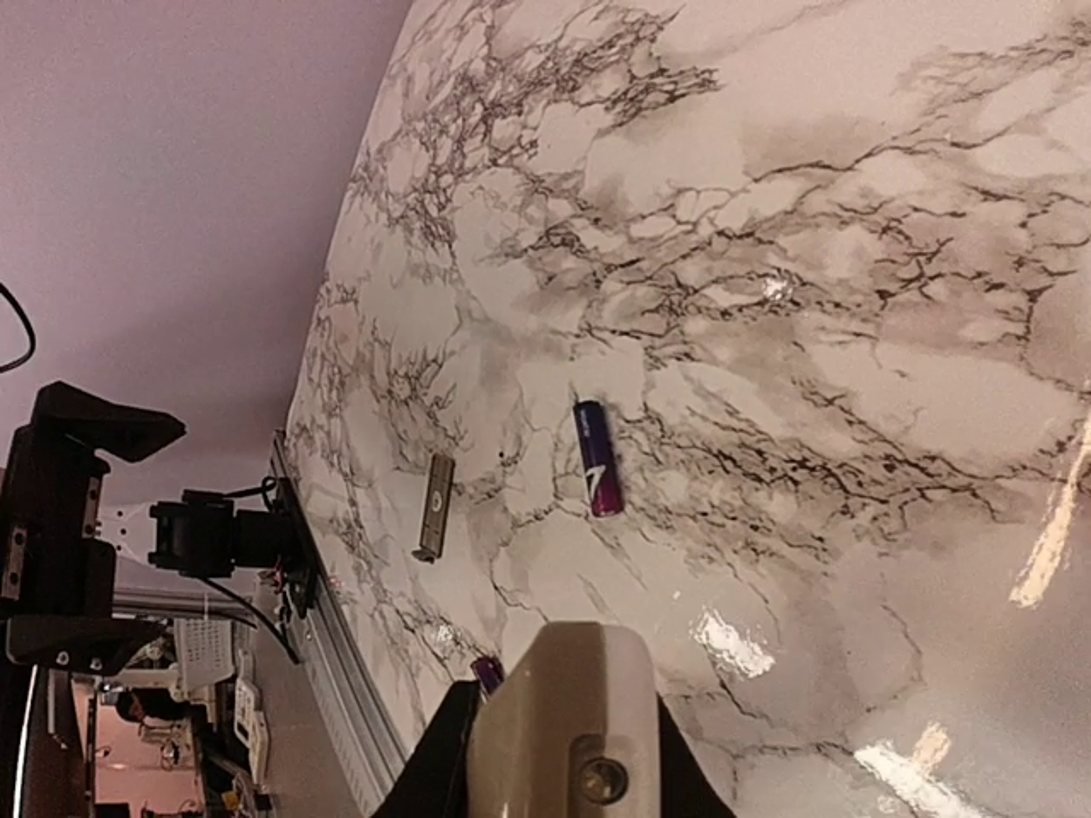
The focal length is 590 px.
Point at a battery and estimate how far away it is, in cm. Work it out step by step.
Position in the image: (600, 467)
Endpoints: (588, 401), (608, 515)
Size in the image = sqrt((608 - 588)**2 + (515 - 401)**2) = 116 px
Real size ~ 4.3 cm
Depth = focal length * real size / size in the image = 590 * 4.3 / 116 = 21.9 cm
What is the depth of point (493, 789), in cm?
5.6
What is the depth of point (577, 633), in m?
0.064
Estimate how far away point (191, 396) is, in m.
0.681
